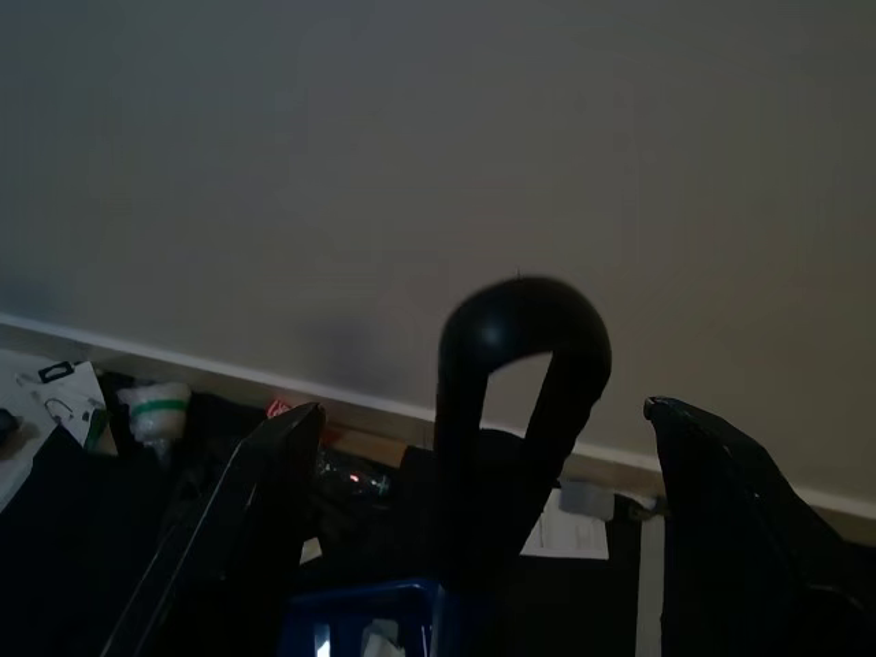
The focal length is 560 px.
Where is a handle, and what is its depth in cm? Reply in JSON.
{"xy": [522, 318], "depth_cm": 7.1}
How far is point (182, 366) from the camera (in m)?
0.821
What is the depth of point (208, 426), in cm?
83.8
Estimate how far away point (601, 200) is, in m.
0.433
